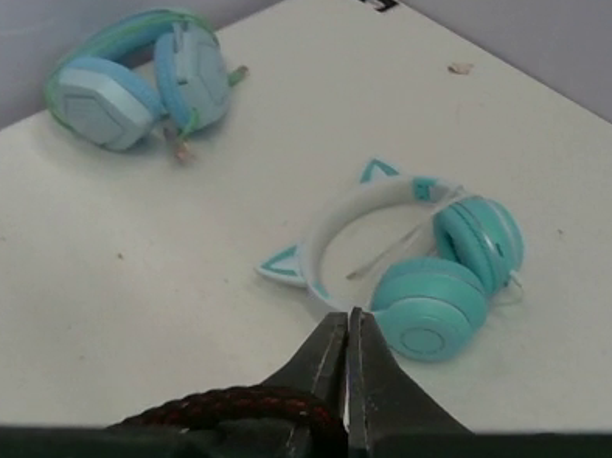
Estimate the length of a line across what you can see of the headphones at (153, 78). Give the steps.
True size ~ 17.8 cm
Edge pixels: (65, 127), (218, 43)
Size in pixels = sqrt((218 - 65)**2 + (127 - 43)**2) = 175 px
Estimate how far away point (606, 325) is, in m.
0.512
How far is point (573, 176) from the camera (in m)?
0.618
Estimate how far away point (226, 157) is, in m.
0.636
